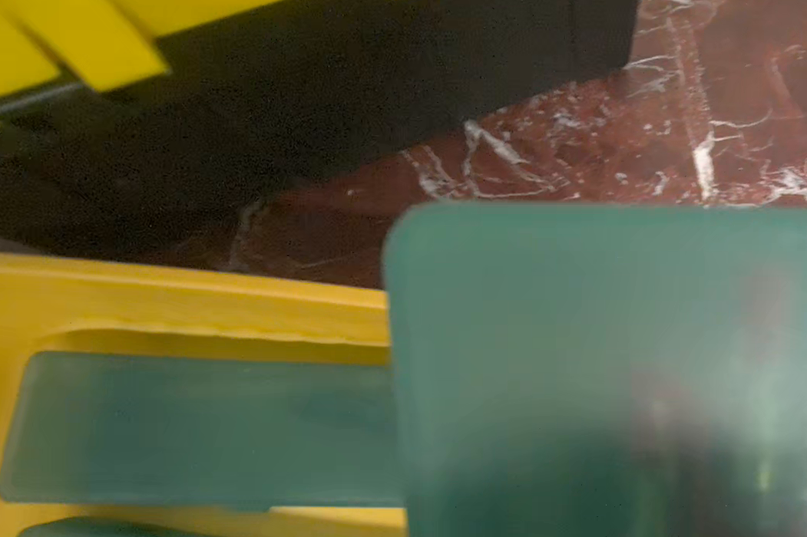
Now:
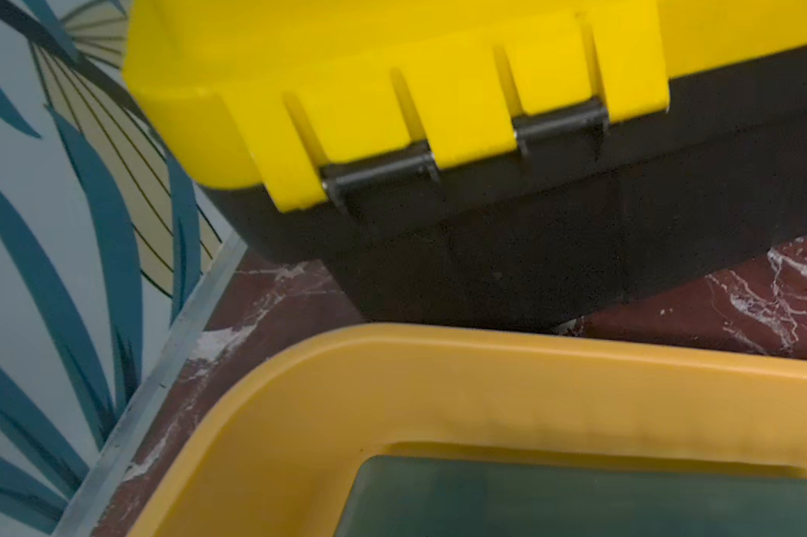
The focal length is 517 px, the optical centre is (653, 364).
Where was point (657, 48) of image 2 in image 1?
[117, 19]
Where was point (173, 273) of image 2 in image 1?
out of view
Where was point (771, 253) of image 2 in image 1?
[468, 126]
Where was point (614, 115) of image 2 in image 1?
[99, 86]
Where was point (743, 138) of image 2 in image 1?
[329, 56]
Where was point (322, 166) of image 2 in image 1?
out of view
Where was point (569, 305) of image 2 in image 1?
[237, 193]
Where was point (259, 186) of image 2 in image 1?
out of view
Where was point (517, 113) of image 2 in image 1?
out of view
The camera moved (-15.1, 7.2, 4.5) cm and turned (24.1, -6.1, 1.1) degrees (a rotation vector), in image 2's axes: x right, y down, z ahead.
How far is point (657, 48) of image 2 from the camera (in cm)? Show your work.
In image 1: (117, 19)
Lens distortion: small, but non-square pixels can throw off triangulation
Depth ≈ 16.0 cm
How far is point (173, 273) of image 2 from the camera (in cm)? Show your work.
In image 1: out of view, so can't triangulate
Depth ≈ 33.6 cm
